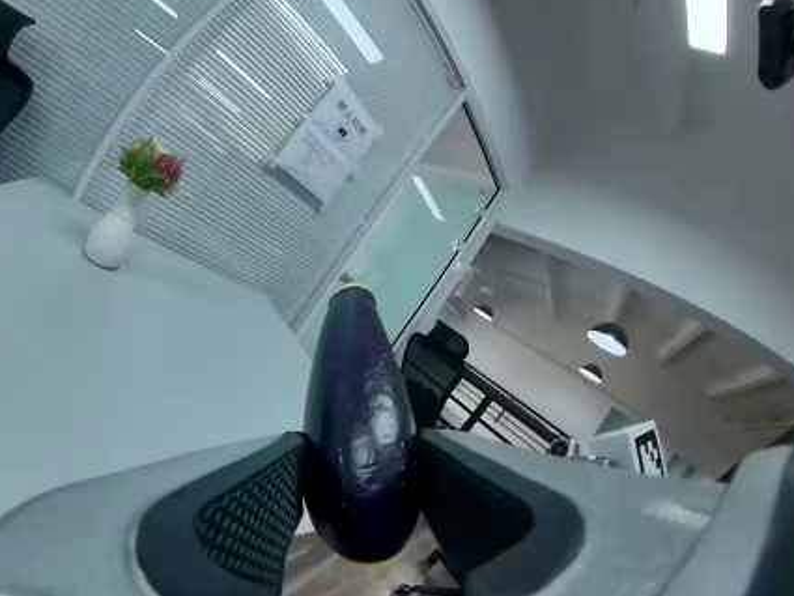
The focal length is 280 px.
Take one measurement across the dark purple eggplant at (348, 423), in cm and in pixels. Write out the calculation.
True span ≈ 4.5 cm
Endpoints: (305, 425), (414, 422)
Apparent span = √((414 - 305)² + (425 - 422)²) = 109 px
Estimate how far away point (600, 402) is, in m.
4.607
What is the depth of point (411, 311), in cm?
222.5
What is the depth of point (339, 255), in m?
1.475
